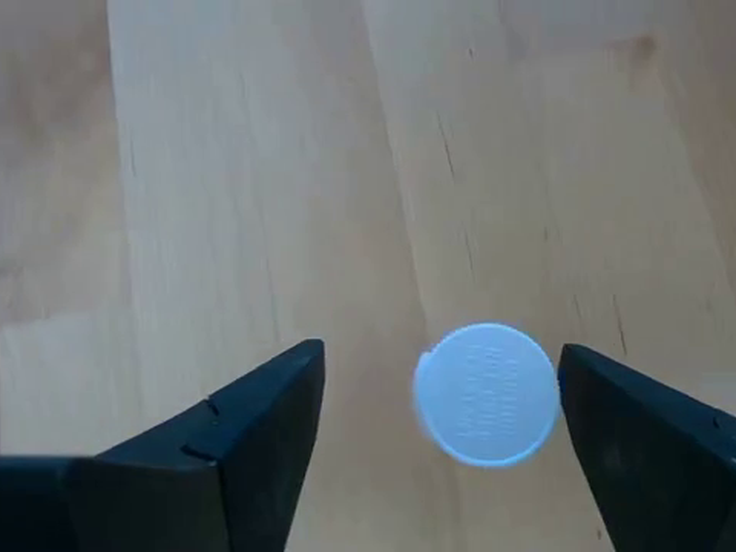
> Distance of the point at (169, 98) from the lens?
Depth: 18.1 cm.
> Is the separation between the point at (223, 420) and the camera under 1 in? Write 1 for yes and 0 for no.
0
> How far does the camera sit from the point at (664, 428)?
Approximately 6.7 cm.
